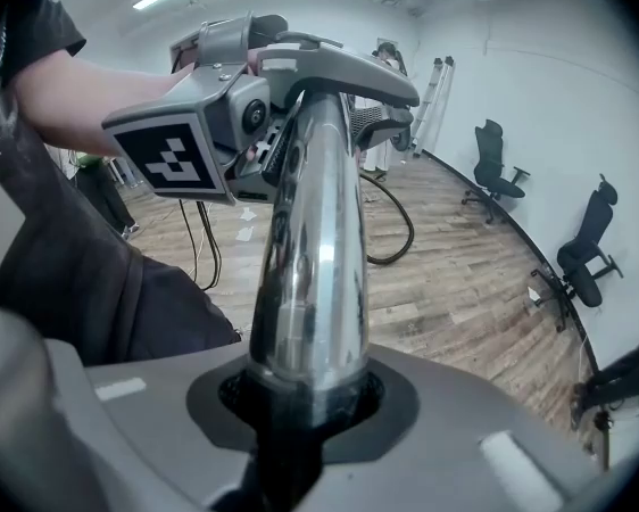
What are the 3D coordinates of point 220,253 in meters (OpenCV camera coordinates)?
(-0.749, -0.020, 1.184)

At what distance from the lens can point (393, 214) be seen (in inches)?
60.18

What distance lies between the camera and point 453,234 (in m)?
1.383

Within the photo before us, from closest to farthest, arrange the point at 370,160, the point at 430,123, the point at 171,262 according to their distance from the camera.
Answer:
the point at 171,262
the point at 370,160
the point at 430,123

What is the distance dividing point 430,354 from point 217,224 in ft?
5.965

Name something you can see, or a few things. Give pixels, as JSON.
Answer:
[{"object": "tube", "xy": [315, 252]}]

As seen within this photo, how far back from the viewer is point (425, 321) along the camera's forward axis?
0.895 meters

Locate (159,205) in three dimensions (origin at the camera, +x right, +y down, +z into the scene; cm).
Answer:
(-201.6, -64.2, 163.8)

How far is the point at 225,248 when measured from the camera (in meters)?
1.217

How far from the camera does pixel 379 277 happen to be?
1.092 metres

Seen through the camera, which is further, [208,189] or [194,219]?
[194,219]

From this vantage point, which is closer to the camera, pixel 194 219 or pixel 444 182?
pixel 194 219

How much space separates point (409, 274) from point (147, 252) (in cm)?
218.6

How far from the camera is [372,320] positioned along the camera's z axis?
2.985 feet

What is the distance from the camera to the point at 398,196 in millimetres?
1751

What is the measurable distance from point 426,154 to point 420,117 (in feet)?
2.352

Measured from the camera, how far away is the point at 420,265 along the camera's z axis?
3.788ft

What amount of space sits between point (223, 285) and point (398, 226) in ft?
4.690
